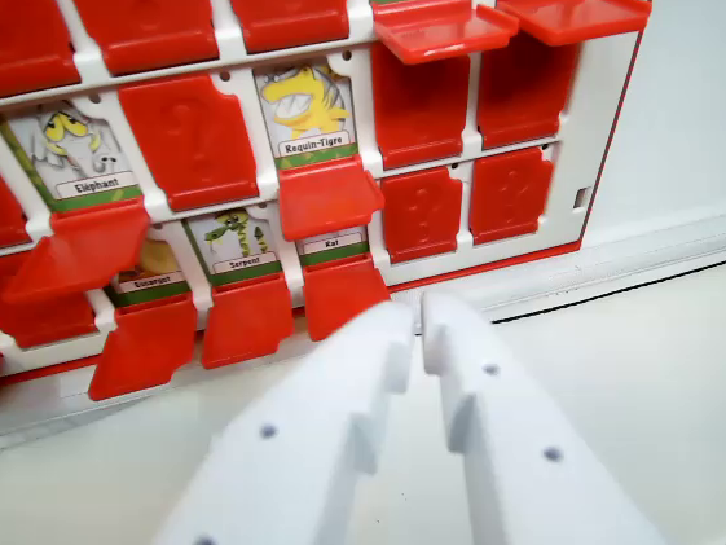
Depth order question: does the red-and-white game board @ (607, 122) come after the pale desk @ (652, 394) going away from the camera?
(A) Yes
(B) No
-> B
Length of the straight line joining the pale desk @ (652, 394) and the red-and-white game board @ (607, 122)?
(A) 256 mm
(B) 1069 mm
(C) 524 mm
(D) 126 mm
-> D
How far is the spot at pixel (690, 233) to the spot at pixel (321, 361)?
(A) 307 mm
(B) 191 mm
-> B
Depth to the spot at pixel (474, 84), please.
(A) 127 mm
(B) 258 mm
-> A
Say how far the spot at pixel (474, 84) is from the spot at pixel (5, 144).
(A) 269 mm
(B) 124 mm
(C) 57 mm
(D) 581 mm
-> B
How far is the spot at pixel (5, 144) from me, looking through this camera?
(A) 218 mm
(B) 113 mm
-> B
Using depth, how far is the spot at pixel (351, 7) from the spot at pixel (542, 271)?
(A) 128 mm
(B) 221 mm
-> A
